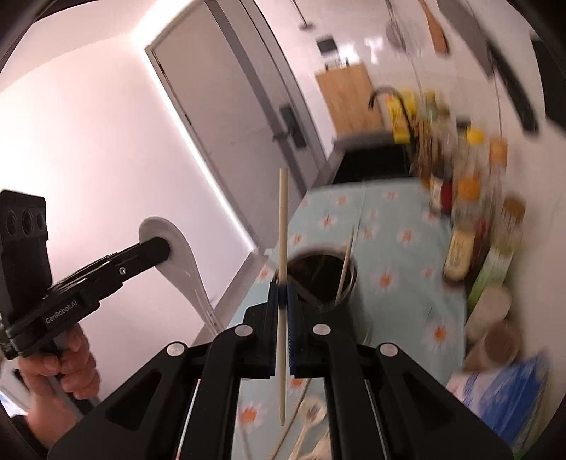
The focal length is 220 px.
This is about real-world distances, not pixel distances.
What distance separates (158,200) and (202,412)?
1.539 metres

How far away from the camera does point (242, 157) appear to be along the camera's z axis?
56.30 inches

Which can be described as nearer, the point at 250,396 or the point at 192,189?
the point at 250,396

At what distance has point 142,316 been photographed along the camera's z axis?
1.173m

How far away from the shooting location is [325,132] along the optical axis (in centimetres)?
107.2

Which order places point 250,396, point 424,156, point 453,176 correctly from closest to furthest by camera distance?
point 250,396
point 453,176
point 424,156

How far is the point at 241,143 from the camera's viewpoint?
1.349m

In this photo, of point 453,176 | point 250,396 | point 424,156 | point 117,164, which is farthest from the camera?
point 117,164

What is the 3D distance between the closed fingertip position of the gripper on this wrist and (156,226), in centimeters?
10.0

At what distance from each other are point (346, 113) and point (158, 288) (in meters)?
1.569

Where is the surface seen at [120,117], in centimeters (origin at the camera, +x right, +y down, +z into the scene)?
(-106.7, -78.1, 98.3)

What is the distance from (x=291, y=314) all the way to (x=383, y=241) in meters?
0.432

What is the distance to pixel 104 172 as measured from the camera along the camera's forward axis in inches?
37.91

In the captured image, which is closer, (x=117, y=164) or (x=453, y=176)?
(x=453, y=176)

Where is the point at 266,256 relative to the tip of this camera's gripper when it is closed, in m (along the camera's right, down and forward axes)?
(-0.144, 0.173, 1.968)

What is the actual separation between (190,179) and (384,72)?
57.52 inches

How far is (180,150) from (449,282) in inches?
67.18

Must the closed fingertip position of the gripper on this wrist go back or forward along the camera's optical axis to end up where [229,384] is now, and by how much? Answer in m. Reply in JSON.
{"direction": "back", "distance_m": 0.078}

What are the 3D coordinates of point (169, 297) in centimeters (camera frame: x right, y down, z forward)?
(-79.8, 44.9, 136.4)

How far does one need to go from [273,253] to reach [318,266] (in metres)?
0.302

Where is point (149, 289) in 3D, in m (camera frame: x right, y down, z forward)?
(-0.883, 0.368, 1.241)

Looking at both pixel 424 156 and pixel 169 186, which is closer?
pixel 424 156

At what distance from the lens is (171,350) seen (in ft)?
0.207

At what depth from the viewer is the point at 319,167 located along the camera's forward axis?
1.247 meters

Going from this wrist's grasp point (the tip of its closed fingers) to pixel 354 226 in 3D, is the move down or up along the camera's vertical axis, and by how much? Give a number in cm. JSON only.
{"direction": "up", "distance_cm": 5.9}

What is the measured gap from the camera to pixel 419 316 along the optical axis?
11.50 inches

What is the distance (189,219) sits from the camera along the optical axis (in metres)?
1.527
